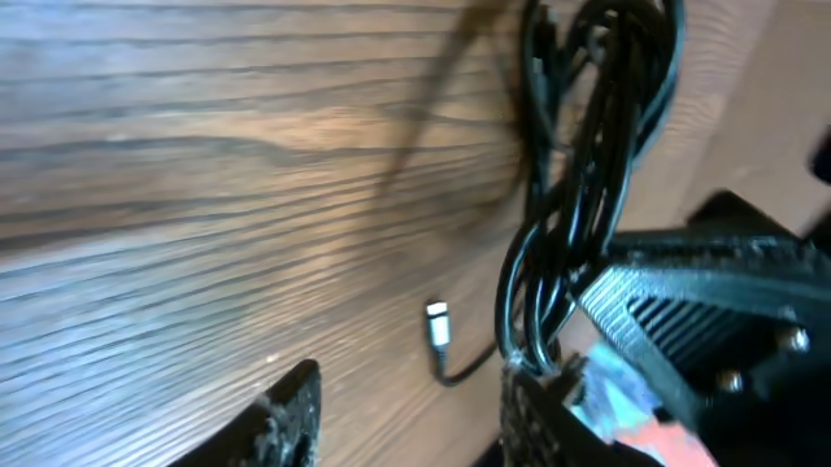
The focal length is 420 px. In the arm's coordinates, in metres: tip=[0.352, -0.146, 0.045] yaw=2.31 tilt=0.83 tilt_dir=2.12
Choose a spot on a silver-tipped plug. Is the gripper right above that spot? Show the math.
Silver-tipped plug: at (436, 323)
Spot straight below the gripper: (273, 269)
Error right in the picture ≈ 0.083 m
Error up in the picture ≈ -0.086 m
Picture right, in the arm's axes = (cos(yaw), sin(yaw)) = (cos(2.31), sin(2.31)) = (-0.674, 0.739)
Picture up, in the arm's axes = (-sin(yaw), cos(yaw)) = (-0.739, -0.674)
Move = error right * picture right + error up * picture up = 0.083 * (-0.674, 0.739) + (-0.086) * (-0.739, -0.674) = (0.008, 0.119) m
New position = tip + move = (0.352, -0.146) + (0.008, 0.119) = (0.360, -0.027) m
Distance to move = sqrt(0.008^2 + 0.119^2) = 0.119 m
Lined up (within 0.02 m)? 0.119 >= 0.02, so no
